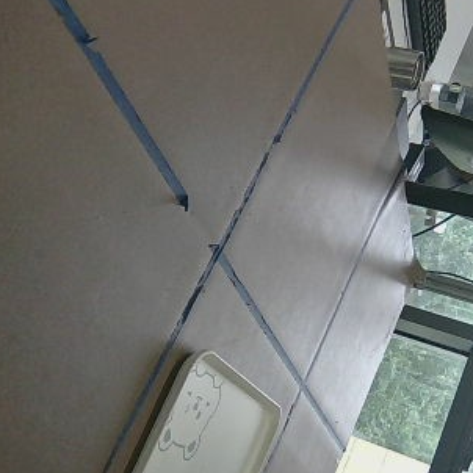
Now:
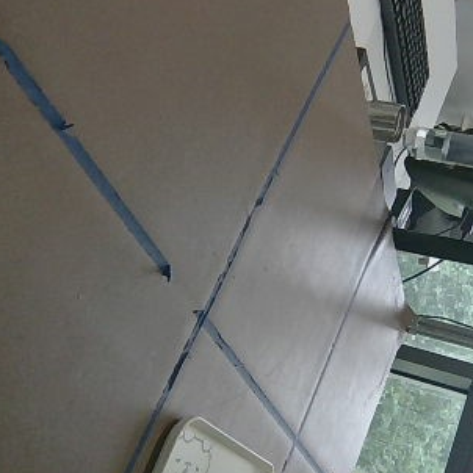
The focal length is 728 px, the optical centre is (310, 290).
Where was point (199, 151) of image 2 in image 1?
[219, 79]
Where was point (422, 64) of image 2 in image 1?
[439, 17]
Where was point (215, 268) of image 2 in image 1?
[231, 203]
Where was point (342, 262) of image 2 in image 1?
[354, 210]
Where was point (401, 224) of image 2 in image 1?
[413, 179]
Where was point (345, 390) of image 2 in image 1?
[351, 341]
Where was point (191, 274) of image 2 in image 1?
[208, 207]
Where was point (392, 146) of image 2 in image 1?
[407, 97]
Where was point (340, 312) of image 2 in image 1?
[351, 261]
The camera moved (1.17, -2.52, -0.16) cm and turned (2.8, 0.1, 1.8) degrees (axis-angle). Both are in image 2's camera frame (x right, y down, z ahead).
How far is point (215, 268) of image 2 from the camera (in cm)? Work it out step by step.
Same point in image 1: (231, 203)
Lens distortion: small
Corrected for the turn = (231, 203) rotated by (-2.8, -0.1, -1.8) degrees = (228, 241)
Parallax in y = 241 - 268 = -27 px
Pixels from centre = 241 - 290 = -49 px
Depth = (focal length * move down - pixels from centre * move ahead) / parallax = (728 * (-2.52) - (-49) * (-0.16)) / (-27) = (-1834.56 - 7.84) / (-27) = -1842.4 / (-27) = 68.2 cm
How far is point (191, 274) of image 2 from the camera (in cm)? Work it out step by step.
Same point in image 1: (208, 207)
Lens distortion: small
Corrected for the turn = (208, 207) rotated by (-2.8, -0.1, -1.8) degrees = (205, 246)
Parallax in y = 246 - 274 = -28 px
Pixels from centre = 246 - 290 = -44 px
Depth = (focal length * move down - pixels from centre * move ahead) / parallax = (728 * (-2.52) - (-44) * (-0.16)) / (-28) = (-1834.56 - 7.04) / (-28) = -1841.6 / (-28) = 65.8 cm
